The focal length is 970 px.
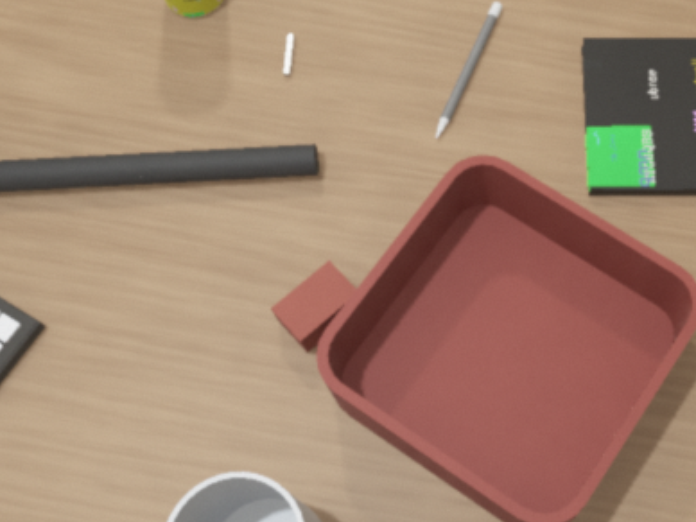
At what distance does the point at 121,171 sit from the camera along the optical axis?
0.784m

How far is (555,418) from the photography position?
0.688 m

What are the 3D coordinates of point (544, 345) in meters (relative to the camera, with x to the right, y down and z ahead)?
(0.147, 0.063, 0.709)

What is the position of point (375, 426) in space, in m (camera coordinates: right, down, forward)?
(0.020, 0.113, 0.661)

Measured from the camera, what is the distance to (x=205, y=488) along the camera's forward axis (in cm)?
61.0

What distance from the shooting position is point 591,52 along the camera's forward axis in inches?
30.90

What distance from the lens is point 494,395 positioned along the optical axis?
2.297ft

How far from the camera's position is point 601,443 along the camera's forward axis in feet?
2.219

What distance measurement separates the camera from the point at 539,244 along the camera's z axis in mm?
739

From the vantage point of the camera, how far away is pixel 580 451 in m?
0.677

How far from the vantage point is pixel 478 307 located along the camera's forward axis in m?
0.727

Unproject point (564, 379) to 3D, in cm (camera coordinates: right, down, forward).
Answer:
(15.9, 8.8, 69.7)
